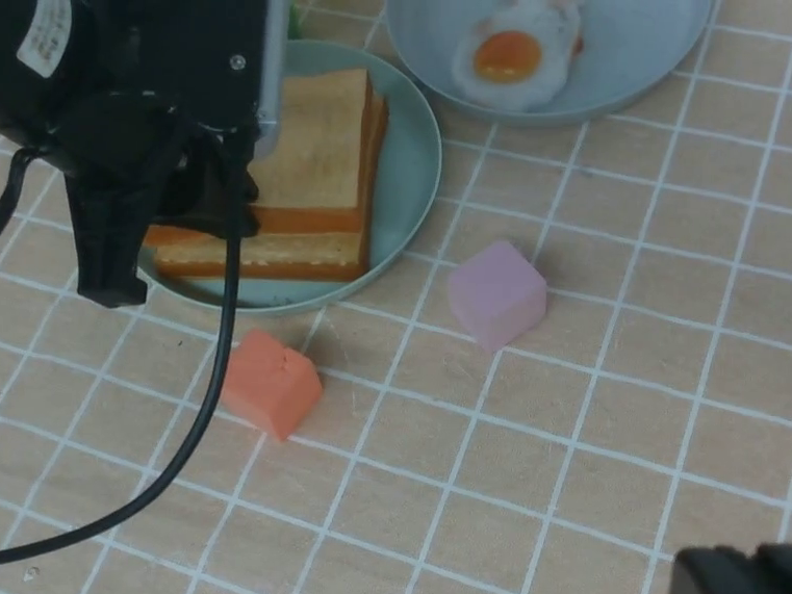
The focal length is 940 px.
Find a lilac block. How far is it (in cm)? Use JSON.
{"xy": [499, 287], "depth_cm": 45.1}
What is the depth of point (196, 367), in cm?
49.6
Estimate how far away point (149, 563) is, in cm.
45.0
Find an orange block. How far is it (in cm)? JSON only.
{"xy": [273, 383], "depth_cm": 44.6}
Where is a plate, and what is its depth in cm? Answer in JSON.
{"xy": [411, 149], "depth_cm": 52.9}
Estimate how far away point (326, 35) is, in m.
0.591
